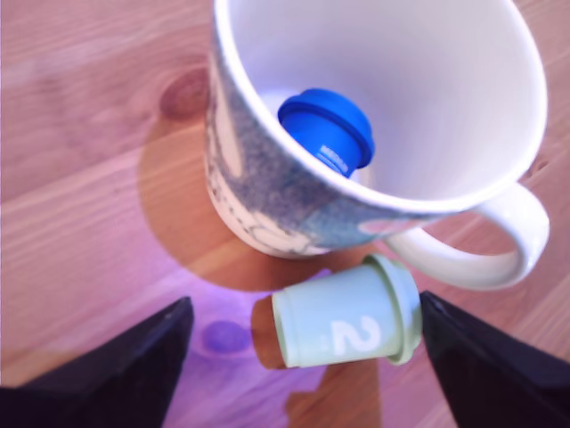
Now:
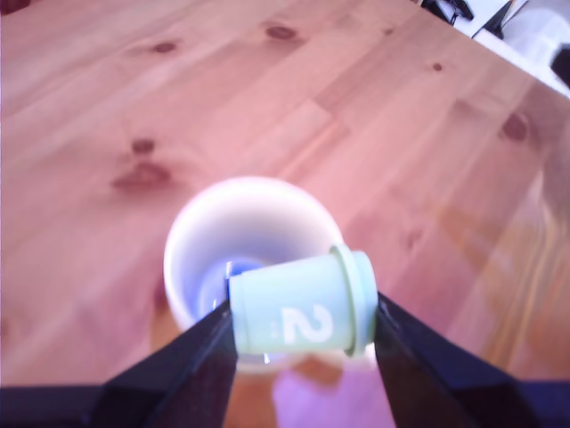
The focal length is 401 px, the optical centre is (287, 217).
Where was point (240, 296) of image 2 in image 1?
moved
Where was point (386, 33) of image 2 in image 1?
out of view
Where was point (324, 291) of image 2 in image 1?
moved
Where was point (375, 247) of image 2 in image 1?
hidden
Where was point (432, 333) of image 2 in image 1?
on the gripper
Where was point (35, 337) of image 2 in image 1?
out of view
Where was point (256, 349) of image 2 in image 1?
moved
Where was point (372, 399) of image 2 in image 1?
hidden
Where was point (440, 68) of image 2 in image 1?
out of view
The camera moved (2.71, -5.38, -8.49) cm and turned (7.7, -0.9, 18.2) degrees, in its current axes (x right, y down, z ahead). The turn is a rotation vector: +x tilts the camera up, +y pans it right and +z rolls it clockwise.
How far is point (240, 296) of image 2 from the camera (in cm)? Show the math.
Match in image 1: it moved, so can't triangulate
Depth ~ 11.6 cm
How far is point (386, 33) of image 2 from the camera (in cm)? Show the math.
Match in image 1: out of view, so can't triangulate
Depth ~ 40.4 cm
